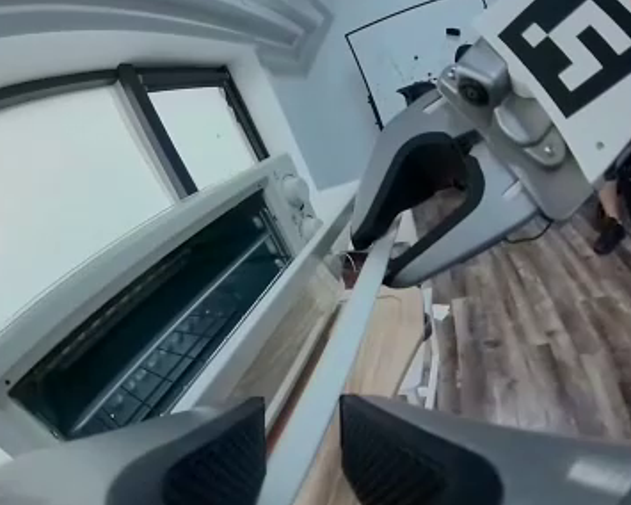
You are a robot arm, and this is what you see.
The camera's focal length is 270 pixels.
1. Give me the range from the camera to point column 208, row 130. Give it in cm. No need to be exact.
Depth: 156 cm.
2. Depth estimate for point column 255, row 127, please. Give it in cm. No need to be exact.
Approximately 192 cm.
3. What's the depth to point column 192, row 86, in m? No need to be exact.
It's 1.44 m away.
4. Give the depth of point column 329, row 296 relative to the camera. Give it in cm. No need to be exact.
I'd say 42 cm.
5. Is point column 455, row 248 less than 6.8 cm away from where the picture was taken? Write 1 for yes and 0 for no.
0
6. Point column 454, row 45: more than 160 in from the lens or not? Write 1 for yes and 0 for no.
0
